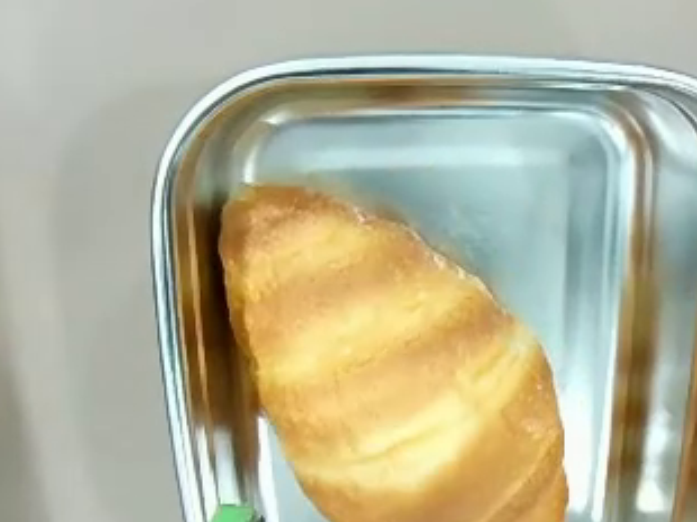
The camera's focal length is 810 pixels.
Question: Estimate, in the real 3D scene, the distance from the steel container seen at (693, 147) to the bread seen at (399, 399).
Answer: 3.5 inches.

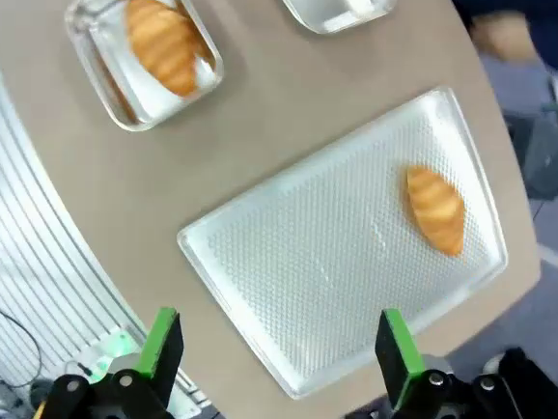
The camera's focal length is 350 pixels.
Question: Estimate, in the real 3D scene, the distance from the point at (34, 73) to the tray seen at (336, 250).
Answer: 18.4 inches.

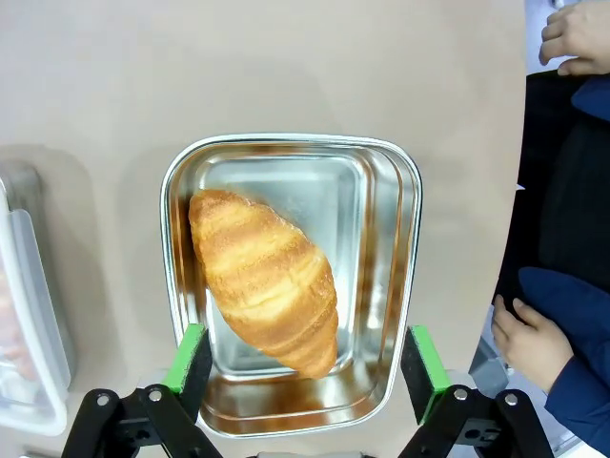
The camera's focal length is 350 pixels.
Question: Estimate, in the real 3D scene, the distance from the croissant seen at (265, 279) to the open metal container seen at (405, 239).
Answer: 3.1 inches.

